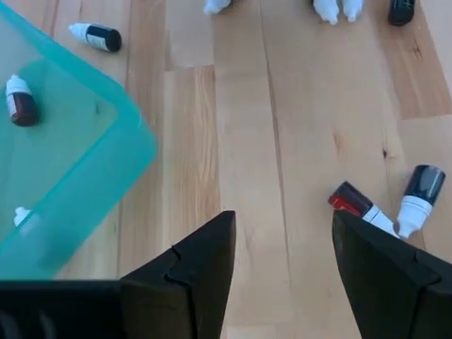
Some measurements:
What's the approach-axis offset to the small dark food coloring bottle seen at (18, 94) from the fingertips?
Answer: Roughly 161 mm
Along the approach vector, what's the offset from the TCP to the white cap seen at (416, 207)?
Answer: Roughly 75 mm
Quick one: is the small dark food coloring bottle seen at (18, 94) leftward of the tool tip? Reply YES or NO.
Answer: YES
How far sideways must you move the gripper to be aligned with the white cap seen at (416, 207)?
Answer: Right by 89 mm
